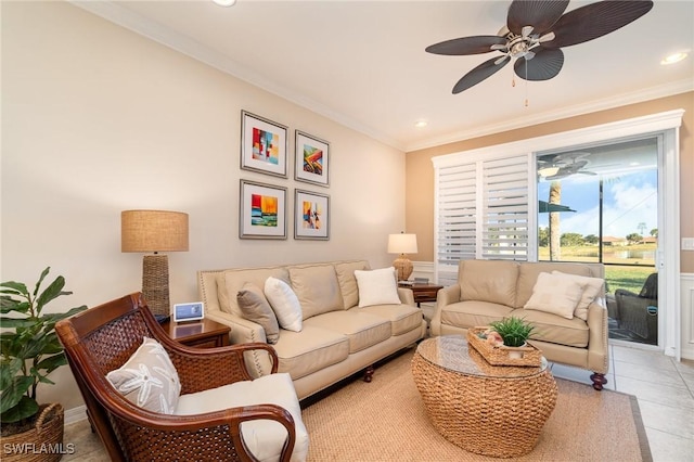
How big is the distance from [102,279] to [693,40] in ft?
15.4

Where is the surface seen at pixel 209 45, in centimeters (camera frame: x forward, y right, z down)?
(258, -112, -151)

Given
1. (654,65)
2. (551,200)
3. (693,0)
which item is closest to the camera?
(693,0)

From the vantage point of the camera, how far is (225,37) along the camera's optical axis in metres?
2.48

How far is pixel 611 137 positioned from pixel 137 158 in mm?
4551

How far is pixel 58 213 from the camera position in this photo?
195 cm

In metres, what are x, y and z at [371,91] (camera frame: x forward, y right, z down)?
(3.33, 0.26, -1.46)

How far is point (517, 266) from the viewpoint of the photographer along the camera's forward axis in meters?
3.45

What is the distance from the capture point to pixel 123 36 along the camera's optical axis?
2.22 meters

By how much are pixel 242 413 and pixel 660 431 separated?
252 cm

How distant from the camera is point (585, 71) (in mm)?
2922

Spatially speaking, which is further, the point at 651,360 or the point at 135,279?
the point at 651,360

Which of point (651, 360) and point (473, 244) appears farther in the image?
point (473, 244)

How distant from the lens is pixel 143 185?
231cm

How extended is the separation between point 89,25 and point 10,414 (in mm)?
2293

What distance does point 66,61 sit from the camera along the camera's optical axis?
6.54 ft

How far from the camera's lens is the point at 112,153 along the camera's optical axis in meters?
2.17

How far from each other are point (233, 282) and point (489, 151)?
3.62 m

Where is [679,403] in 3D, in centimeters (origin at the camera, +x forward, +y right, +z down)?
(226, 237, 123)

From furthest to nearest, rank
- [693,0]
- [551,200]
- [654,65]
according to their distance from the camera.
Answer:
[551,200] → [654,65] → [693,0]

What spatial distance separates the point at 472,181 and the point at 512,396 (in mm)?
3286

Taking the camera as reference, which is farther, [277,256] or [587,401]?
[277,256]

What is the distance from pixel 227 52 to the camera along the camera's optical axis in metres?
2.69
